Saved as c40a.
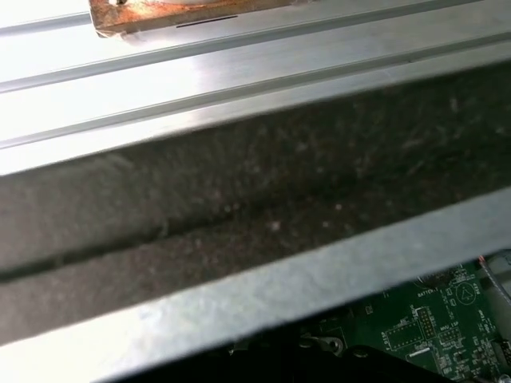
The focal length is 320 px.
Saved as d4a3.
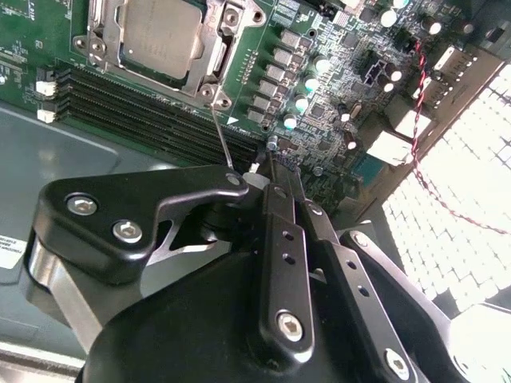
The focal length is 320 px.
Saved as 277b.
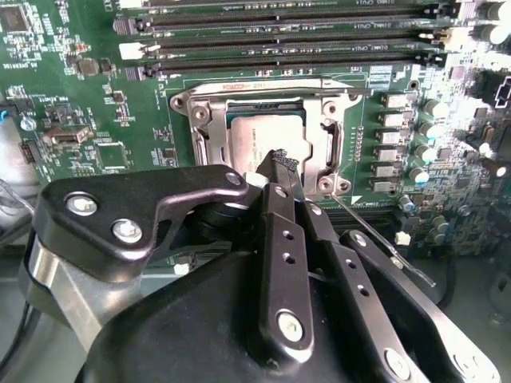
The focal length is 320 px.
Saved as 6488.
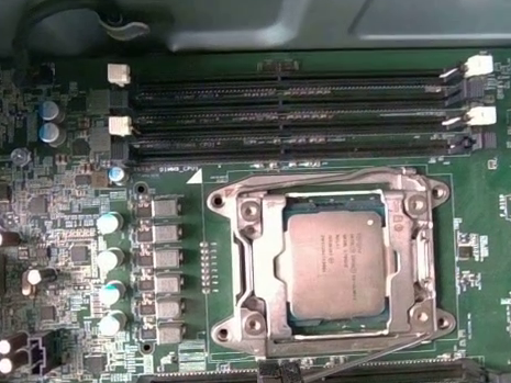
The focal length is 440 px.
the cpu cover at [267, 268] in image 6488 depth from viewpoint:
0.176 m
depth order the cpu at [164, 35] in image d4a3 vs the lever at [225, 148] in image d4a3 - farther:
the lever
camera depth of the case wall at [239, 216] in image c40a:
0.028 m
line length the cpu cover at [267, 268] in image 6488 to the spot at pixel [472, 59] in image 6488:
0.116 m
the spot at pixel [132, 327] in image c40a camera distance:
0.026 m
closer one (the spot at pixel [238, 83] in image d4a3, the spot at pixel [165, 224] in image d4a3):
the spot at pixel [165, 224] in image d4a3
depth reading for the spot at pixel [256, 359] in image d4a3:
0.061 m
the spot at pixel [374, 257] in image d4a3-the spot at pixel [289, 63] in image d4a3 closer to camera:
the spot at pixel [374, 257] in image d4a3
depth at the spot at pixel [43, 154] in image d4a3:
0.205 m
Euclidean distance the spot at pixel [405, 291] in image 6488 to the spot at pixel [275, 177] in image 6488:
0.071 m
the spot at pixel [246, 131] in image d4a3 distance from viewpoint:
0.221 m
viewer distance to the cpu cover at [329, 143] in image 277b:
0.177 m
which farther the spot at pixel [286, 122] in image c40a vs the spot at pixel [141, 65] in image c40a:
the spot at pixel [141, 65] in image c40a
